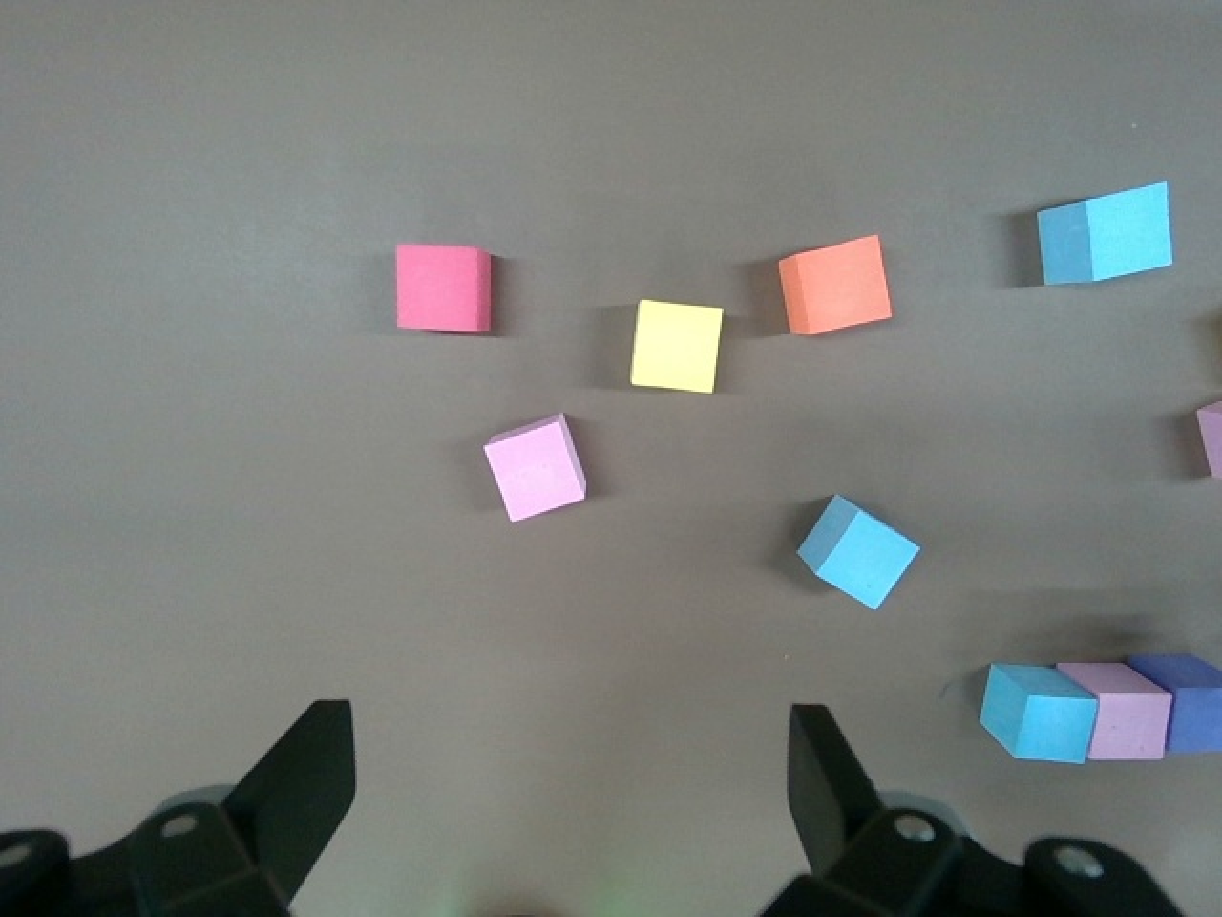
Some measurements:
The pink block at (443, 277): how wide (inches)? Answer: 2.6 inches
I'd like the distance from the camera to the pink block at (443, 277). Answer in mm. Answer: 534 millimetres
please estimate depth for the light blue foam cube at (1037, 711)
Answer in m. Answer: 0.610 metres
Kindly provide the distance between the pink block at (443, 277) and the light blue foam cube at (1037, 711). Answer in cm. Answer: 58.9 centimetres
